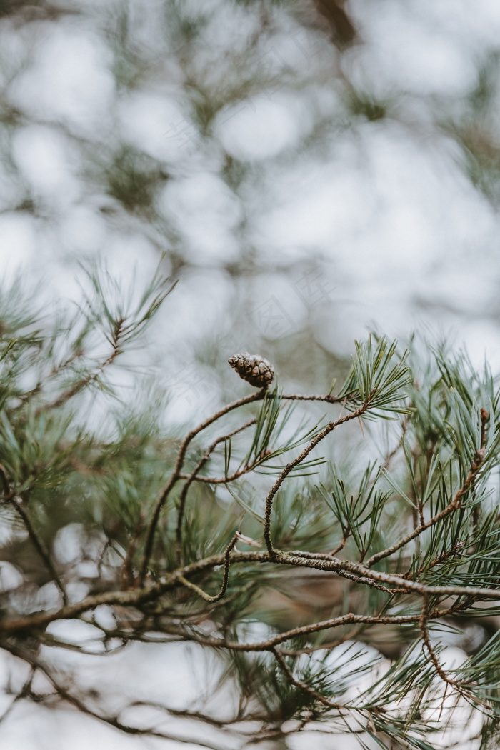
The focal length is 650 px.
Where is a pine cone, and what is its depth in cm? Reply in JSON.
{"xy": [253, 369], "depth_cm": 51.0}
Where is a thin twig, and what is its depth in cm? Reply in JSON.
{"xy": [178, 471], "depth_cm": 54.6}
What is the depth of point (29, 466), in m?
0.619
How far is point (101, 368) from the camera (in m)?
0.739
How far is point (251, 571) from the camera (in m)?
0.691
